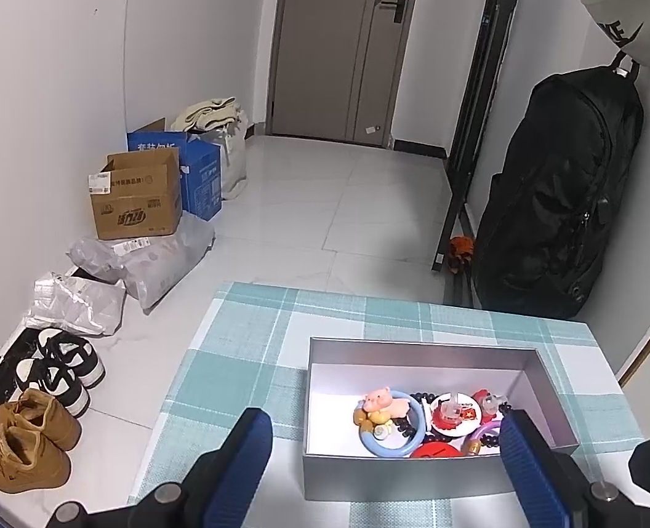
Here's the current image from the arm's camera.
Which is closer: the jewelry seen at <418, 413>, the grey box seen at <434, 480>? grey box
What's the range from the camera to the pink pig charm seen at <382, 402>, in m? Number only. 0.263
Distance of the black bag seen at <557, 197> from the lens, in m? Number only. 0.443
